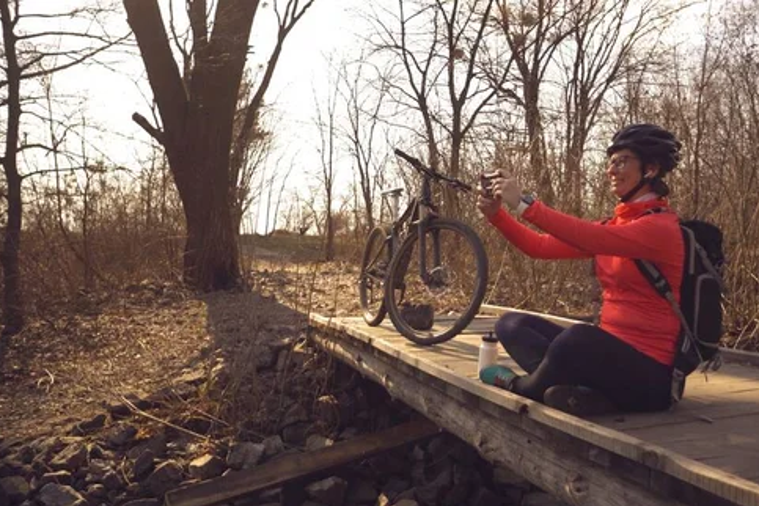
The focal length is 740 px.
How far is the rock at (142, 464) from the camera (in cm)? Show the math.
Edge pixels: (152, 451), (132, 477)
Actual span ≈ 23.1 cm
Span in pixels = √((152 - 132)² + (477 - 451)²) = 33 px
Distance = focal length · actual span / span in pixels = 740 · 23.1 / 33 = 518.0 cm
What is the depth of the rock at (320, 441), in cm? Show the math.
Edge pixels: (303, 445), (333, 440)
Actual span ≈ 22.0 cm
Span in pixels = √((333 - 303)² + (445 - 440)²) = 30 px
Distance = focal length · actual span / span in pixels = 740 · 22.0 / 30 = 542.7 cm
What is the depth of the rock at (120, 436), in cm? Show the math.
Edge pixels: (107, 442), (137, 427)
Actual span ≈ 25.2 cm
Span in pixels = √((137 - 107)² + (442 - 427)²) = 34 px
Distance = focal length · actual span / span in pixels = 740 · 25.2 / 34 = 548.5 cm
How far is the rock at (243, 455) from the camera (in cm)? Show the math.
Edge pixels: (226, 459), (264, 452)
Actual span ≈ 27.4 cm
Span in pixels = √((264 - 226)² + (459 - 452)²) = 39 px
Distance = focal length · actual span / span in pixels = 740 · 27.4 / 39 = 519.9 cm
